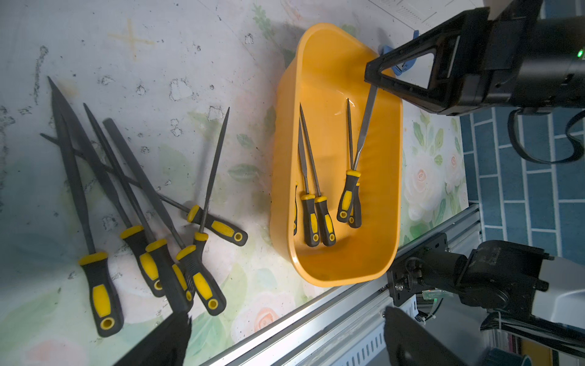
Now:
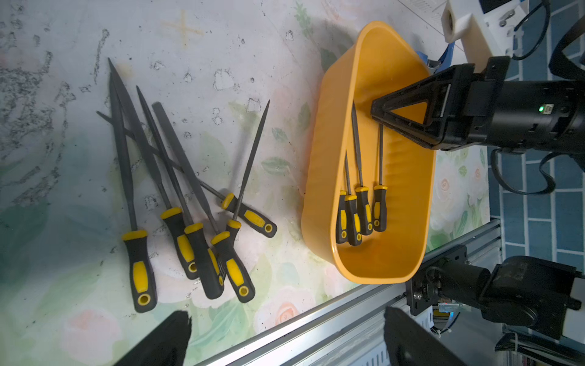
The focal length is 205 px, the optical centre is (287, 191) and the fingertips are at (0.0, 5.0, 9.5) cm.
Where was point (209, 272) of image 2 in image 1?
[175, 289]
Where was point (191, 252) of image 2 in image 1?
[156, 270]
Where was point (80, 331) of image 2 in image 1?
[41, 363]
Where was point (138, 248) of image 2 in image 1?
[97, 271]
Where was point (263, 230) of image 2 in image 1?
[232, 239]
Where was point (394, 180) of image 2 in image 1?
[367, 175]
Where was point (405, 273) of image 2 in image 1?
[378, 269]
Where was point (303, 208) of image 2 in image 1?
[271, 213]
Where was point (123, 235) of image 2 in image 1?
[80, 260]
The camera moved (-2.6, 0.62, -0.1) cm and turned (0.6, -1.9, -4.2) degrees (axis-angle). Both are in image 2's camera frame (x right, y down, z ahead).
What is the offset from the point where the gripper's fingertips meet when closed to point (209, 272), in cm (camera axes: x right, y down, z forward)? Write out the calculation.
Same point in image 1: (175, 289)
Lens distortion: small
With the camera's turn undone = (175, 289) rotated by (-0.6, 1.9, 4.2) degrees = (176, 282)
Parallax in x = 176 - 209 = -33 px
Pixels from centre = 176 - 287 = -111 px
Depth = (focal length · move right - pixels from centre · move ahead) / parallax = (205 · (-2.6) - (-111) · (-0.1)) / (-33) = (-533 - 11.1) / (-33) = -544.1 / (-33) = 16.5 cm
Right of the camera ≈ -6.2 cm
Down from the camera ≈ 6.1 cm
Offset = (right, down, depth) - fingertips = (-6.2, 6.1, 16.5) - (0.0, 5.0, 9.5) = (-6.2, 1.1, 7.0) cm
If I closed now, would that point be between the fingertips? no
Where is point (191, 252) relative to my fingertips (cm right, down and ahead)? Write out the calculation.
Same point in image 1: (156, 270)
Lens distortion: small
With the camera's turn undone = (156, 270) rotated by (-0.6, 1.9, 4.2) degrees = (160, 261)
Parallax in x = 160 - 191 = -31 px
Pixels from centre = 160 - 287 = -127 px
Depth = (focal length · move right - pixels from centre · move ahead) / parallax = (205 · (-2.6) - (-127) · (-0.1)) / (-31) = (-533 - 12.7) / (-31) = -545.7 / (-31) = 17.6 cm
Right of the camera ≈ -8.2 cm
Down from the camera ≈ 4.9 cm
Offset = (right, down, depth) - fingertips = (-8.2, 4.9, 17.6) - (0.0, 5.0, 9.5) = (-8.2, -0.1, 8.1) cm
If I closed now, would that point be between the fingertips? no
